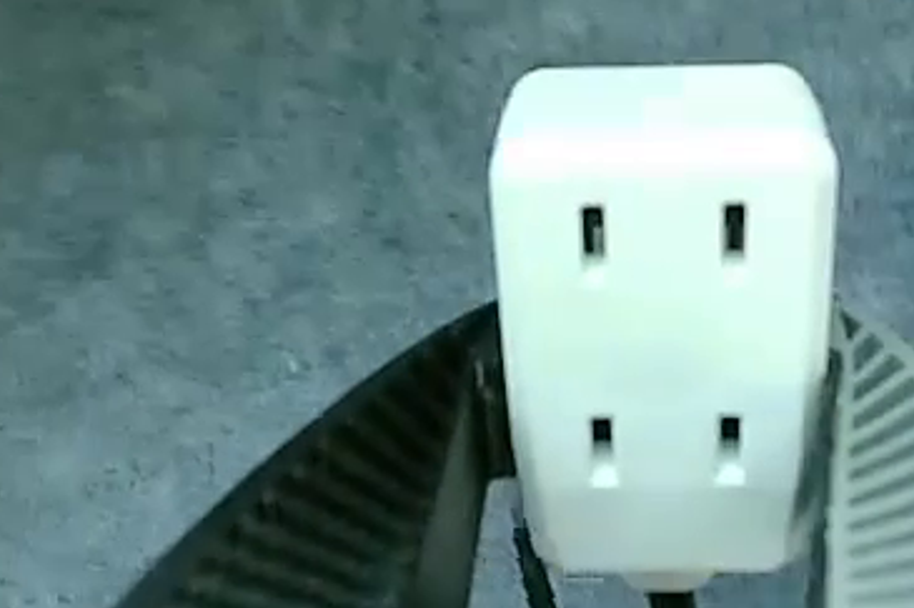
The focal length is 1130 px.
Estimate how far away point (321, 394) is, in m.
0.239
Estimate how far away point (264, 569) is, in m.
0.087
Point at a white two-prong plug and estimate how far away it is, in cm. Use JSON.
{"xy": [662, 191], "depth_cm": 10.0}
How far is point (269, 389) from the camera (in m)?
0.243
